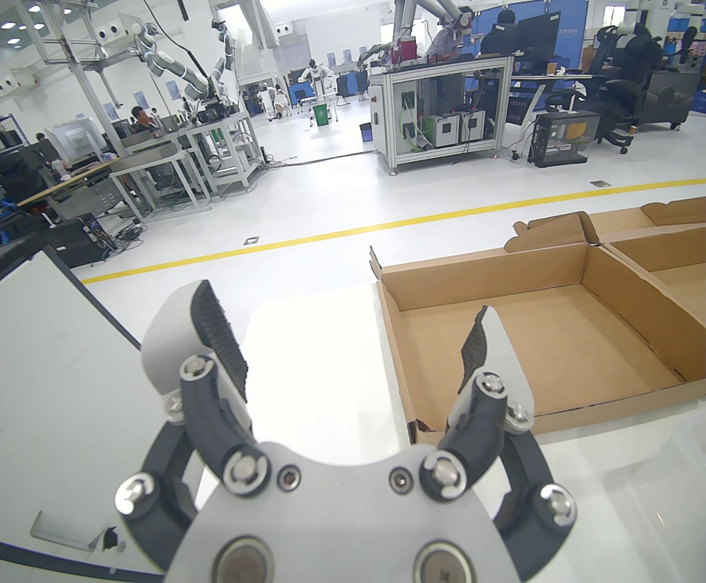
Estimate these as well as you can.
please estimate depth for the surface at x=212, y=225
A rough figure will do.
roughly 270 centimeters
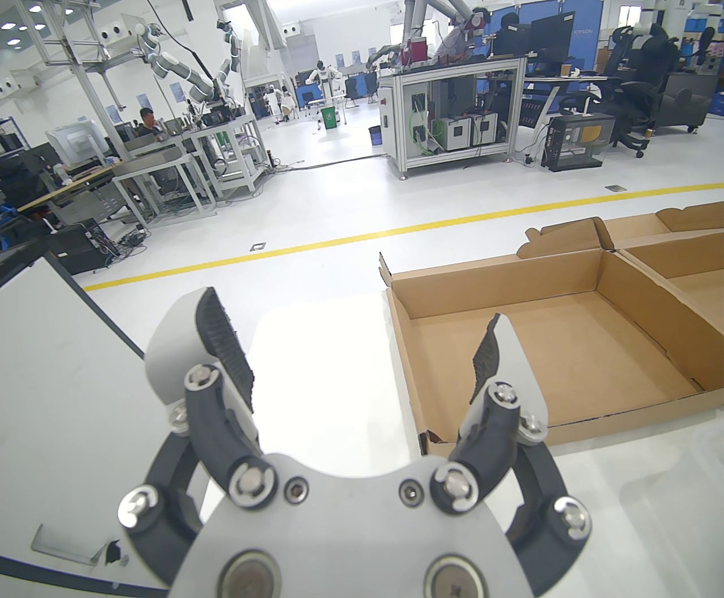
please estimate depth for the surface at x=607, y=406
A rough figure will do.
roughly 27 centimeters
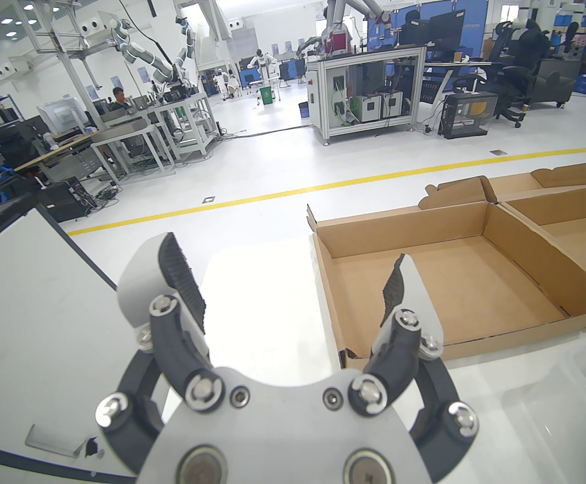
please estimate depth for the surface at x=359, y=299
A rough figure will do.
roughly 34 centimeters
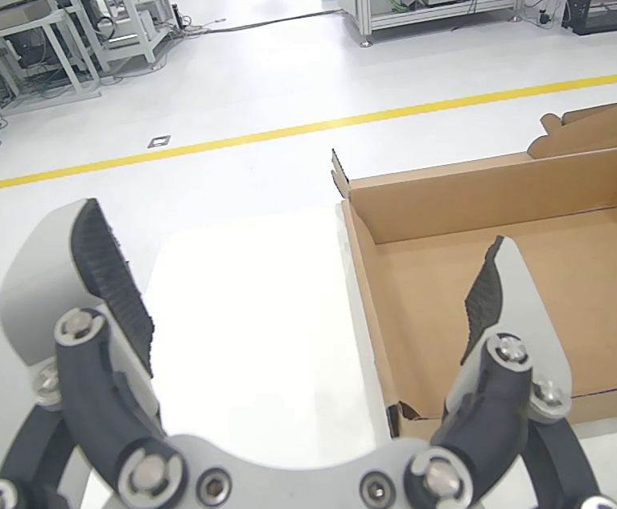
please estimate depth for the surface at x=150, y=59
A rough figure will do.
roughly 312 centimeters
